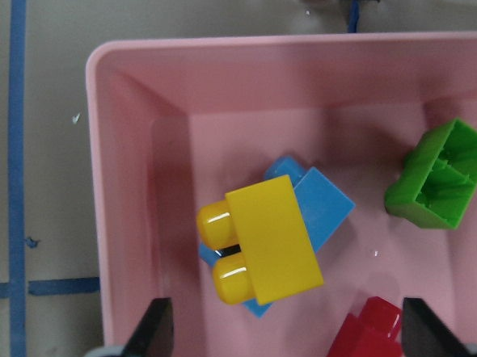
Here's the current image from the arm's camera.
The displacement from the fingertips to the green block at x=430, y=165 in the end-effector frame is 10 centimetres to the right, 5 centimetres up and 10 centimetres forward.
